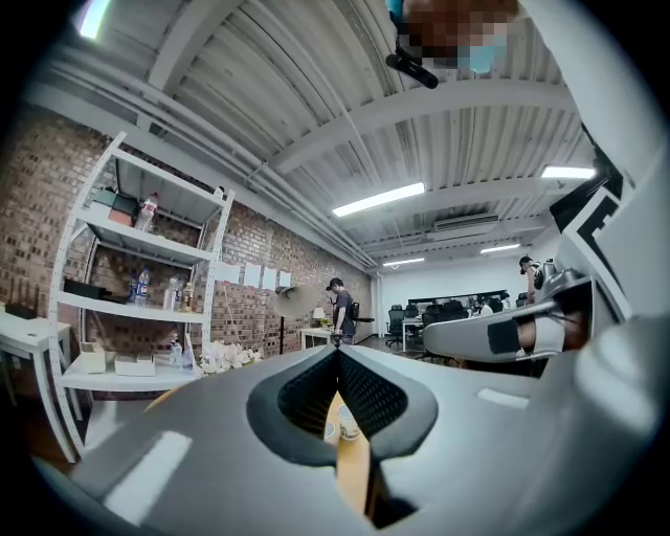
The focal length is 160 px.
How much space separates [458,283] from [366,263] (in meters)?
2.926

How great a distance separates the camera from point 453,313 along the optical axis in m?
2.125

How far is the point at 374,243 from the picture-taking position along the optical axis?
13.172 feet

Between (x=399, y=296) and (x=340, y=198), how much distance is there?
371.5 centimetres

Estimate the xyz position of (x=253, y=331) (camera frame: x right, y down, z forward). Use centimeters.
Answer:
(-96.2, 76.8, 171.2)

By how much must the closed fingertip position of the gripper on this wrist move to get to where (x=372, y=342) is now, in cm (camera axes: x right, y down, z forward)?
(114.5, 220.5, 429.7)

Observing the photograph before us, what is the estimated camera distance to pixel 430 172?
1899 mm

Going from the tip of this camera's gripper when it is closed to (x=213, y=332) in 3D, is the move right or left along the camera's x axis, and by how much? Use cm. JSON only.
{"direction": "left", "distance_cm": 122.7}

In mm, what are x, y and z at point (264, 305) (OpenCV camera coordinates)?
(-891, 482, 1906)

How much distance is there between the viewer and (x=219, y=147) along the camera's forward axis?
1137mm

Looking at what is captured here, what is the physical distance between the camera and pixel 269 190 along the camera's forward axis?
1.885m

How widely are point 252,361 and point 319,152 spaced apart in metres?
1.817

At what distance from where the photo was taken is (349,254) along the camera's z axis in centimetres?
440.0

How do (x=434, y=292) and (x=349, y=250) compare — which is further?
(x=434, y=292)

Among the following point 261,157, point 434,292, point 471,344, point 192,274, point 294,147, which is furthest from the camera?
point 434,292

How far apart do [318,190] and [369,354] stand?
2685 millimetres

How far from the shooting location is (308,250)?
9.380 ft

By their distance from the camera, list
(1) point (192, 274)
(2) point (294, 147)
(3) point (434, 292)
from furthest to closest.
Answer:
(3) point (434, 292) → (2) point (294, 147) → (1) point (192, 274)

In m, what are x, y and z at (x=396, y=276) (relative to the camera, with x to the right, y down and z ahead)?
(2.070, 0.303, 5.017)

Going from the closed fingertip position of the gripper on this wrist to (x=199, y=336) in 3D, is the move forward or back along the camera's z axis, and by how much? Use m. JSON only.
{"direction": "forward", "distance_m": 1.067}

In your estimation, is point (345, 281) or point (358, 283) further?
point (358, 283)

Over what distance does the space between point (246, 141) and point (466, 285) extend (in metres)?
5.988

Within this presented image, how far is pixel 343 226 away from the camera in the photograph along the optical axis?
3010 mm

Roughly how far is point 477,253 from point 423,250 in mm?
1727

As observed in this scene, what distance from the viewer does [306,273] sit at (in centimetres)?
272.5

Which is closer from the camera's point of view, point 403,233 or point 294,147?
point 294,147

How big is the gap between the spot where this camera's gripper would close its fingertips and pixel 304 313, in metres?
0.432
